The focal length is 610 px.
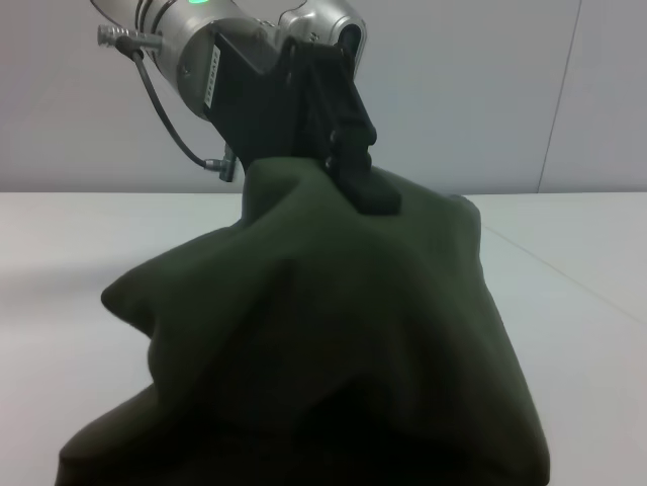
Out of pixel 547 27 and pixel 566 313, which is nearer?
pixel 566 313

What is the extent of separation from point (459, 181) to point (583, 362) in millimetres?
487

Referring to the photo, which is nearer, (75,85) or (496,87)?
(75,85)

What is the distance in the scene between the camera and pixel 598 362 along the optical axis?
0.472m

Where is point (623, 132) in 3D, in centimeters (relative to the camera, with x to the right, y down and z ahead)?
(46.2, -17.7, 97.3)

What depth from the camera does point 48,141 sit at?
2.373 ft

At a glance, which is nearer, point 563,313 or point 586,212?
point 563,313

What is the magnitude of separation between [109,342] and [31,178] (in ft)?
1.277

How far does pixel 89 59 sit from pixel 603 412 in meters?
0.629

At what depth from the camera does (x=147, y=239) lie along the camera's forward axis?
62.1 centimetres

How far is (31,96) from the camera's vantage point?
69.9 cm

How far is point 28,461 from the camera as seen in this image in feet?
1.050

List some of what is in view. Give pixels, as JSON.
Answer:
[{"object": "bunched shirt", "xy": [324, 345]}]

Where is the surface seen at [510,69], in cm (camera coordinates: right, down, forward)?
(25.5, -24.7, 87.1)

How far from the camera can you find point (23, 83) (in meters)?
0.691

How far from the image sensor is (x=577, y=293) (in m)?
0.598

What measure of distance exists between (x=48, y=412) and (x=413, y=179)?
0.639 meters

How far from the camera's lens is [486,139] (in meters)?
0.905
